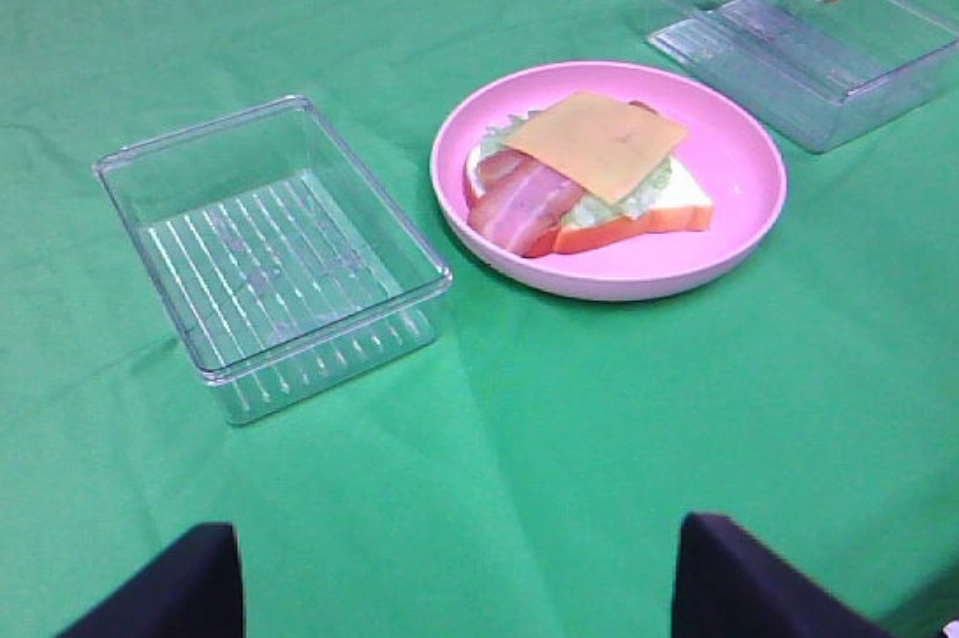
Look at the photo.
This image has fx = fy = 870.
Does the sandwich seen at column 581, row 174 appear on the left or right relative to the tool tip?
=> right
Measured only along the gripper's pointing direction, how far away from the fingertips is the sandwich seen at column 581, row 174?
=> around 40.9 centimeters
